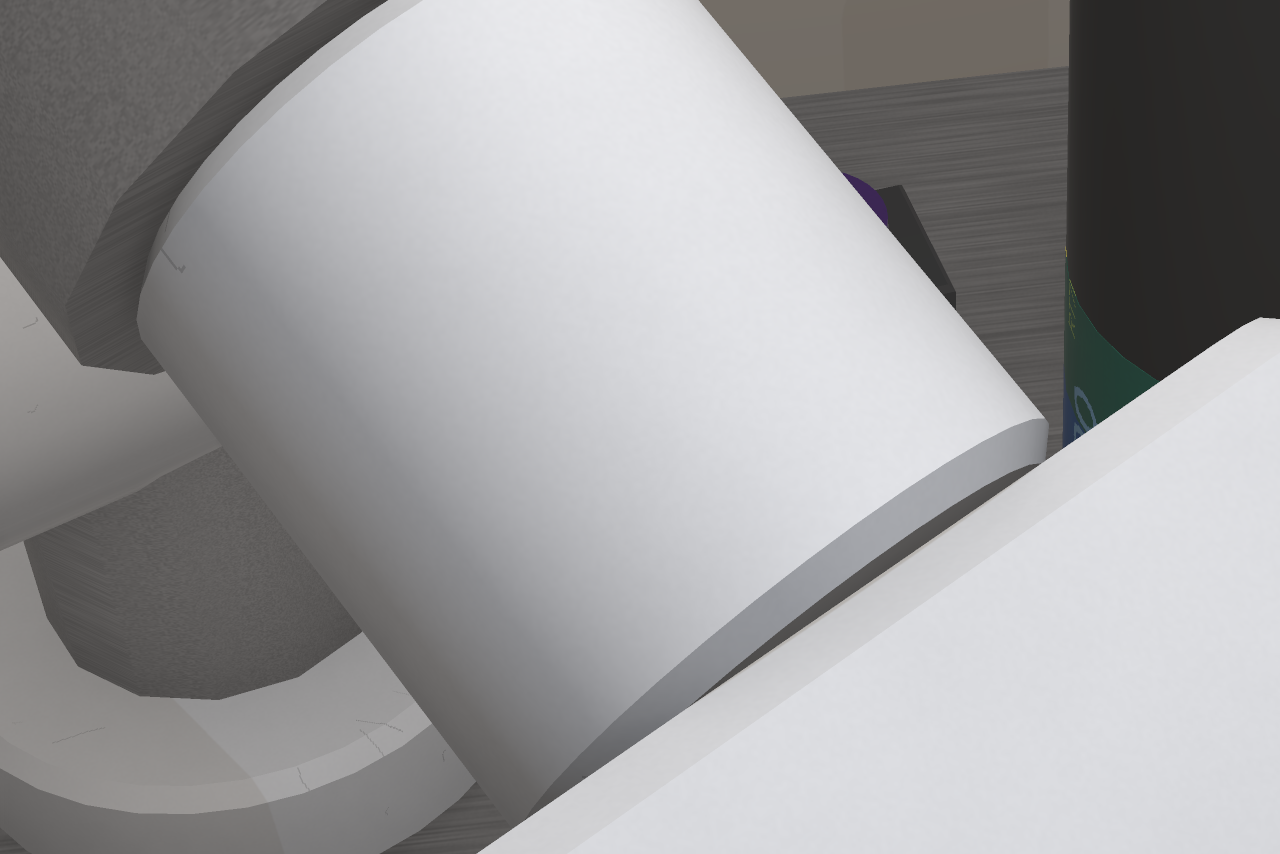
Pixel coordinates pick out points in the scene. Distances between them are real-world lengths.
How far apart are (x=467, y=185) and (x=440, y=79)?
1.0cm

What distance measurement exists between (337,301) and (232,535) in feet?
1.122

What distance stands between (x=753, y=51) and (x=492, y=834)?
0.414 m

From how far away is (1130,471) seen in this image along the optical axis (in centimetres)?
28.7

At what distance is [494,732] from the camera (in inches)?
10.98

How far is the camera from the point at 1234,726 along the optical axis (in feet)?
0.910

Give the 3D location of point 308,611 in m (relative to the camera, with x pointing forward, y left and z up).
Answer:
(0.635, 0.068, -0.038)

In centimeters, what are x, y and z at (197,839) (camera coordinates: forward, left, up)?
(62.8, 9.0, -8.4)

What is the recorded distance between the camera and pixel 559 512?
0.881 feet

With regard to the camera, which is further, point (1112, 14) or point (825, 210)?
point (1112, 14)

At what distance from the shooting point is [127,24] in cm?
27.6

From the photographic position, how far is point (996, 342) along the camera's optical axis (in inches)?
29.69

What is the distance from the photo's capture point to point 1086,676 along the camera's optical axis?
27.5cm

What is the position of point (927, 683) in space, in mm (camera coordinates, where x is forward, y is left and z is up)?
(270, -25, -23)

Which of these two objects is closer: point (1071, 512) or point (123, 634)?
point (1071, 512)

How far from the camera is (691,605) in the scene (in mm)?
265

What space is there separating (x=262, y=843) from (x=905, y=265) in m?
0.372

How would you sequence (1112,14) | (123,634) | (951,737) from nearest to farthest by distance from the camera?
(951,737)
(1112,14)
(123,634)

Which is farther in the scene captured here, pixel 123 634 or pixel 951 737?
pixel 123 634

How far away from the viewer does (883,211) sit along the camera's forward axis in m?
0.550

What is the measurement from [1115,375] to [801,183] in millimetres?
246

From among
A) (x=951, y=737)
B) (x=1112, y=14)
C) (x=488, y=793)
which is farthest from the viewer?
(x=1112, y=14)

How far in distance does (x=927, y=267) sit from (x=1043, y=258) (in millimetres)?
72
